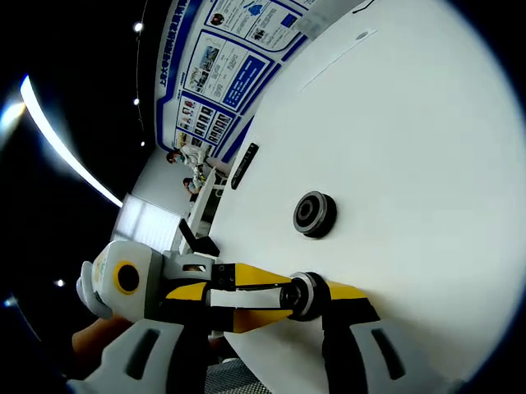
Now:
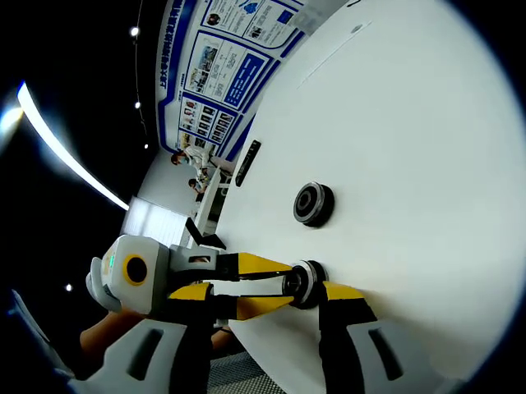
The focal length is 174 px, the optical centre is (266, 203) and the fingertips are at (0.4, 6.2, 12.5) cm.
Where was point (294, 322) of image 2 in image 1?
[293, 333]
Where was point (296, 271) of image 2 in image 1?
[295, 283]
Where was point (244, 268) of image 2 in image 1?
[241, 280]
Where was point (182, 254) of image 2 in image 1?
[175, 262]
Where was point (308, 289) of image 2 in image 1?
[308, 302]
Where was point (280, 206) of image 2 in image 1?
[278, 214]
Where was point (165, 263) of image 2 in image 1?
[158, 270]
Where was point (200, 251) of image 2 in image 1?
[194, 259]
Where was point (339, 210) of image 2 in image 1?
[340, 220]
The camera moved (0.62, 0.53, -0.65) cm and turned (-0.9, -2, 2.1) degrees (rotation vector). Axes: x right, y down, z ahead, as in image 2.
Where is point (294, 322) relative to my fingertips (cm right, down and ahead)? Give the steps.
In image 1: (293, 333)
Lens distortion: large, but it has little effect on this depth
Corrected for the turn = (293, 333) rotated by (0.9, 2, -2.1) degrees = (304, 328)
Disparity in x = 304 - 294 = 10 px
Pixels from centre = 304 - 266 = 38 px
Depth = (focal length * move right - pixels from centre * move ahead) / disparity = (174 * 0.62 - 38 * (-0.65)) / 10 = (107.88 - (-24.7)) / 10 = 132.58 / 10 = 13.3 cm
Right of the camera: about 2.6 cm
Down from the camera: about 11.0 cm
From the fingertips = (right, down, depth) - fingertips = (2.6, 11.0, 13.3) - (0.4, 6.2, 12.5) = (2.2, 4.8, 0.8) cm
Between the fingers? no
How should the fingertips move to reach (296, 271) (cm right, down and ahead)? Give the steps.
In image 1: (295, 283)
Lens distortion: small
Corrected for the turn = (295, 283) rotated by (0.9, 2, -2.1) degrees = (304, 279)
Disparity in x = 304 - 296 = 8 px, too small to triangulate
Depth by eye: about 13.5 cm
Right of the camera: about 2.5 cm
Down from the camera: about 5.6 cm
From the fingertips = (right, down, depth) - fingertips = (2.5, 5.6, 13.5) - (0.4, 6.2, 12.5) = (2.1, -0.6, 1.0) cm
Between the fingers? maybe
